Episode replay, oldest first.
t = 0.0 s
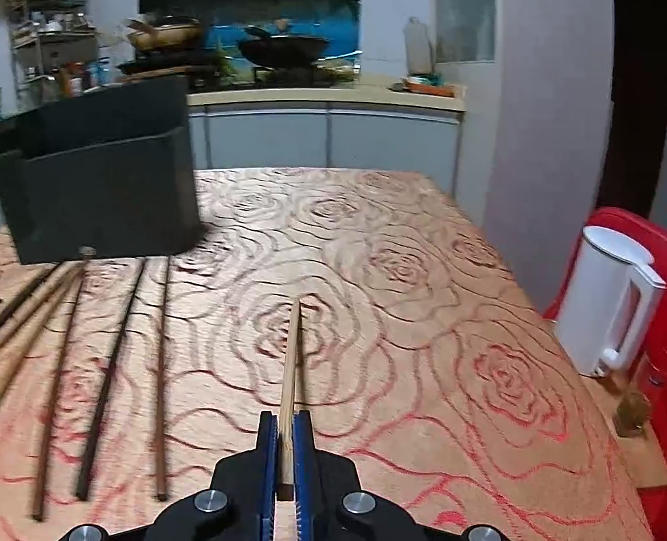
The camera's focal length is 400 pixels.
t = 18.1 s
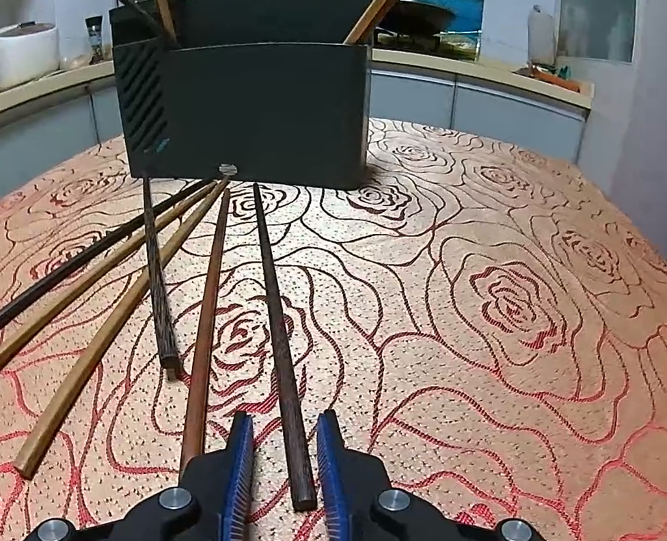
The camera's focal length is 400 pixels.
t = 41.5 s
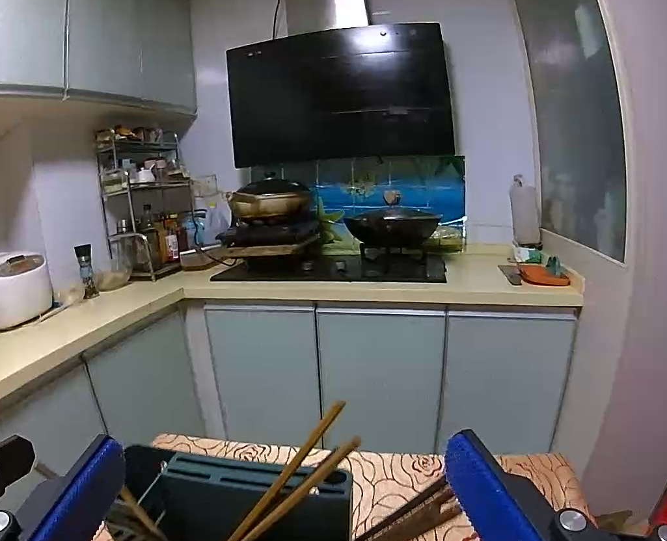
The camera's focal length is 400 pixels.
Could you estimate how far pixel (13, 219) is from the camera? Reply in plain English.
Somewhere near 106.8 cm.
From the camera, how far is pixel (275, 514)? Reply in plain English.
23.8 cm.
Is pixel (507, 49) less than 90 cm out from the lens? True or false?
false
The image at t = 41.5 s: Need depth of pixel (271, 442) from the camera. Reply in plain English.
Estimated at 126.8 cm.
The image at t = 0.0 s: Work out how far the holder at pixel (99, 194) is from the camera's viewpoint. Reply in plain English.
I'd estimate 31.4 cm.
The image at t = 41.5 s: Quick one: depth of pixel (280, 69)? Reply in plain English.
Maybe 142.0 cm.
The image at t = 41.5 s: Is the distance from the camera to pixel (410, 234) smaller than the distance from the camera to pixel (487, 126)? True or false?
true
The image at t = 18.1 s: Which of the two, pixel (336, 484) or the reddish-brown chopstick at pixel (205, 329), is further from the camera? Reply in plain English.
I'd go with the reddish-brown chopstick at pixel (205, 329).
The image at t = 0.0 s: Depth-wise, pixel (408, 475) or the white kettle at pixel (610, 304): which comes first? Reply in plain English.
Closer: pixel (408, 475)
